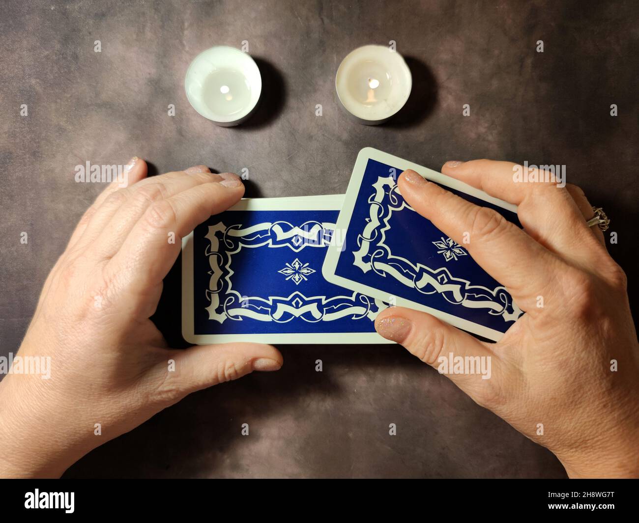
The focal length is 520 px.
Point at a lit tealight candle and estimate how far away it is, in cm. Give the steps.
Pixel: (223, 85)
Edge pixels: (207, 49), (241, 122)
Size in the image = sqrt((241 - 207)^2 + (122 - 49)^2) = 81 px
Physical size: about 4.0 cm
Distance from the camera = focal length * physical size / size in the image = 520 * 4.0 / 81 = 25.7 cm
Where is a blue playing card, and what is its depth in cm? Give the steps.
Pixel: (271, 279)
Edge pixels: (185, 252), (386, 306)
Size in the image = sqrt((386 - 185)^2 + (306 - 252)^2) = 208 px
Physical size: about 9.5 cm
Distance from the camera = focal length * physical size / size in the image = 520 * 9.5 / 208 = 23.8 cm
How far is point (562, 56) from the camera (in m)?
0.264
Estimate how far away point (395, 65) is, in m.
0.257
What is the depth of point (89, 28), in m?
0.268
